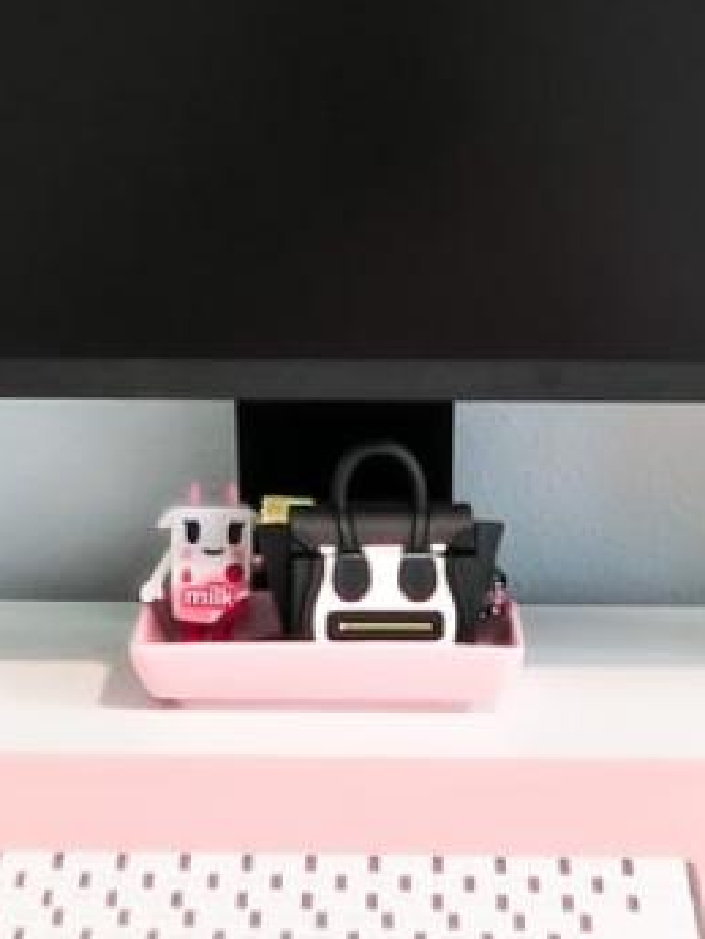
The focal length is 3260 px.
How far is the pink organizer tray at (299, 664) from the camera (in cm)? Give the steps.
Endpoints: (127, 659), (522, 664)
Actual size ≈ 15.8 cm
Size in the image = √((522 − 127)² + (664 − 659)²) = 395 px
Distance = focal length × actual size ÷ size in the image = 3260 × 15.8 ÷ 395 = 130.4 cm
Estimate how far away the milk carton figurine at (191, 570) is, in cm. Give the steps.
Endpoints: (198, 484), (198, 637)
Actual size ≈ 6.3 cm
Size in the image = 637 − 484 = 153 px
Distance = focal length × actual size ÷ size in the image = 3260 × 6.3 ÷ 153 = 134.2 cm
